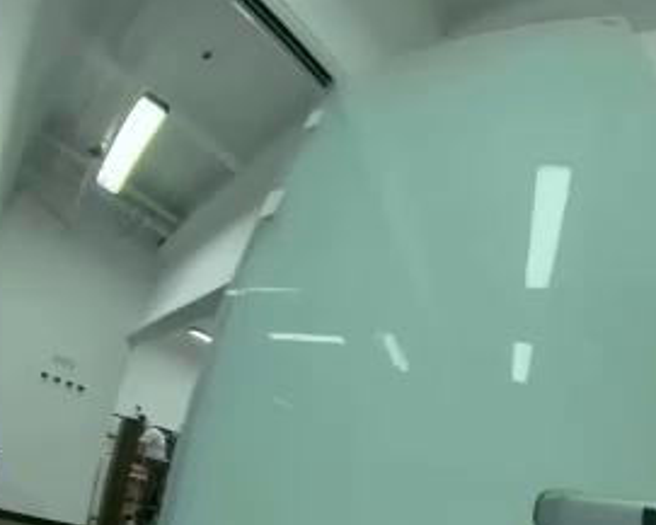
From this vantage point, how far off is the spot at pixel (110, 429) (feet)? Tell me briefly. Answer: 10.3 feet, roughly.
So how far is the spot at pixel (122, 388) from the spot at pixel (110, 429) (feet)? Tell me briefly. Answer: Straight line: 1.3 feet.
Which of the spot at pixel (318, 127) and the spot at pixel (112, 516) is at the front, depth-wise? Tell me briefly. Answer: That's the spot at pixel (318, 127).
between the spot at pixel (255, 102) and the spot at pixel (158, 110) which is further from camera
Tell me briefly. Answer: I think the spot at pixel (255, 102).
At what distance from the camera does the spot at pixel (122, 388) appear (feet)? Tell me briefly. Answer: That's 10.9 feet.
